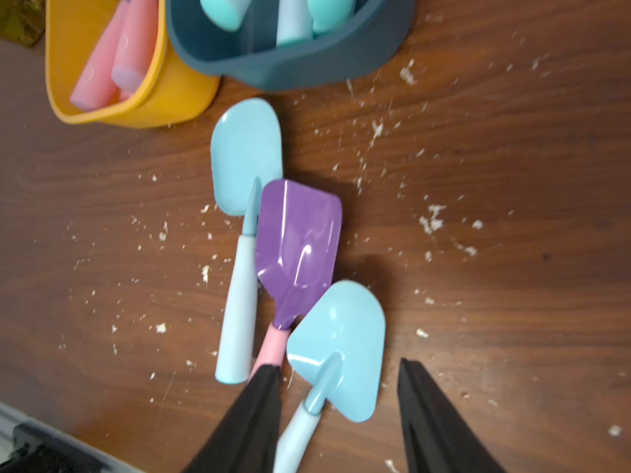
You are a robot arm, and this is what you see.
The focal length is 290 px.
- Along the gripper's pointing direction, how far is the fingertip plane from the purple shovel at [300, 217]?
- About 0.13 m.
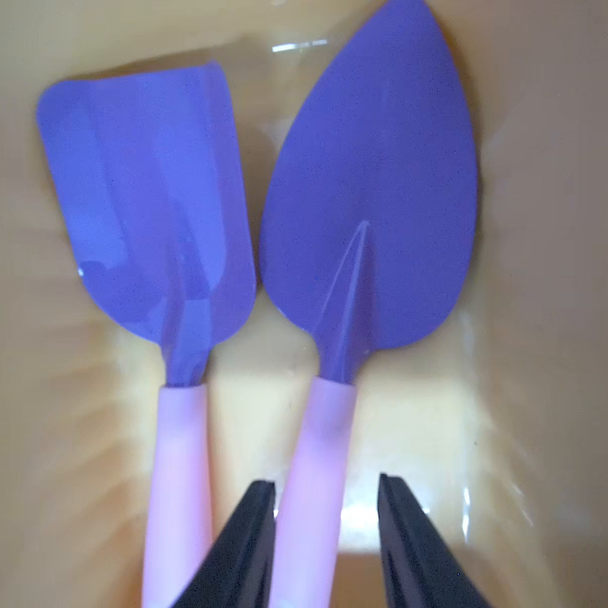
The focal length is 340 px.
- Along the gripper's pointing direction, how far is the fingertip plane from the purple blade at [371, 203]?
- About 0.06 m.
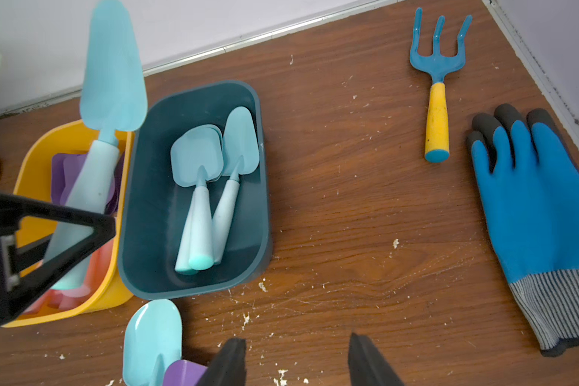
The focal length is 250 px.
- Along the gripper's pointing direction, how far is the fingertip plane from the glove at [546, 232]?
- About 0.16 m.
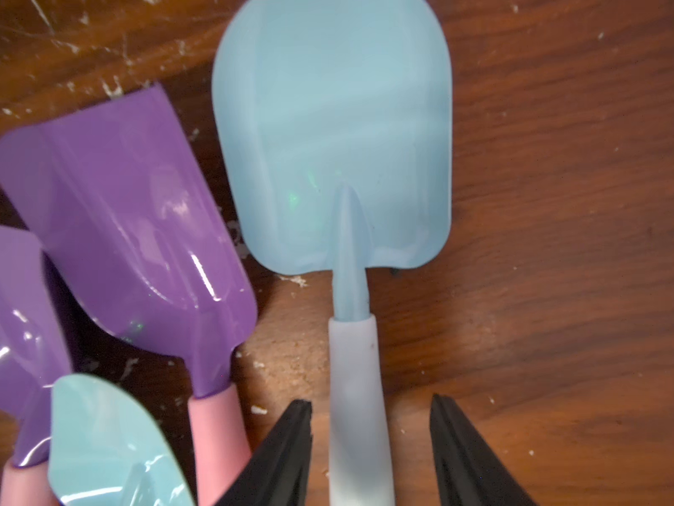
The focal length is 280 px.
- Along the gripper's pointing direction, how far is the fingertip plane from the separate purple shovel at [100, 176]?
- About 0.03 m.
